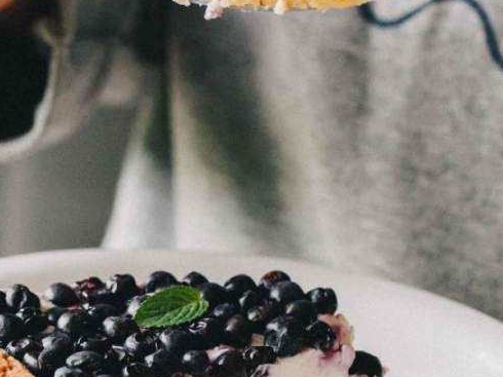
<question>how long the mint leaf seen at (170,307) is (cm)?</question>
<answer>2.0 cm</answer>
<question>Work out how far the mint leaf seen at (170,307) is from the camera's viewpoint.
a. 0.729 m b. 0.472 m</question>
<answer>b.</answer>
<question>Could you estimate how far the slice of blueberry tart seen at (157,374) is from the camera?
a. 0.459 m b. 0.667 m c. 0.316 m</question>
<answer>a.</answer>
